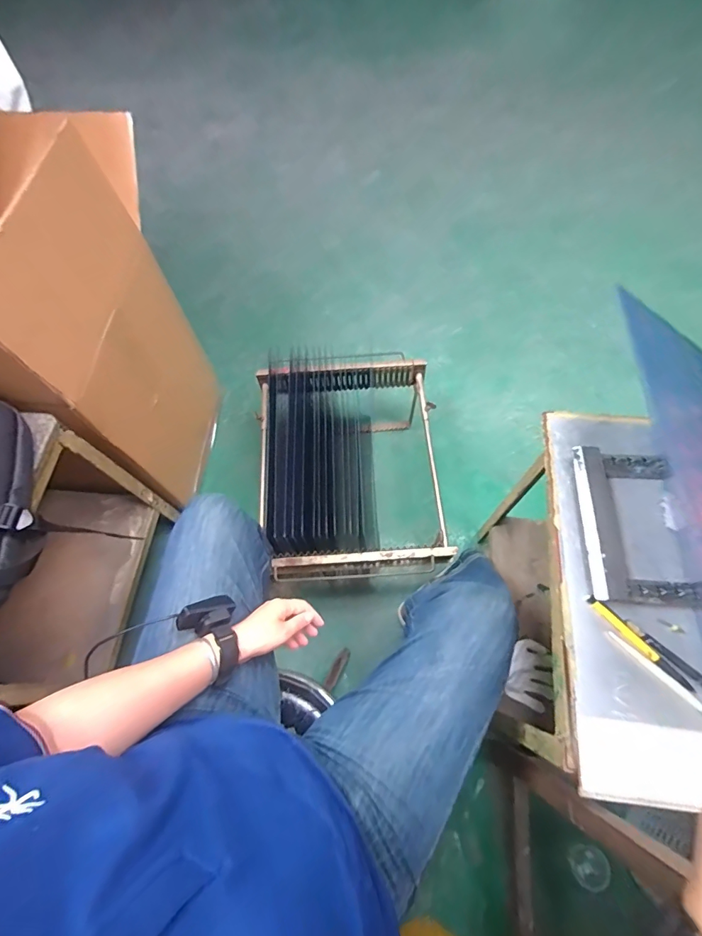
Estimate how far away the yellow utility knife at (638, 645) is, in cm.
49.8
